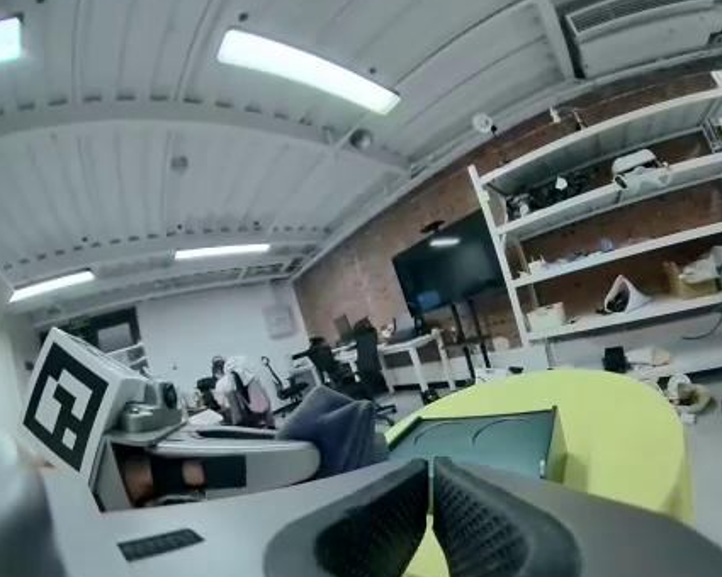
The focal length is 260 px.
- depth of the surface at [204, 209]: 3.17 metres
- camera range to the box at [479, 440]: 0.28 metres
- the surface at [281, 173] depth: 3.01 metres
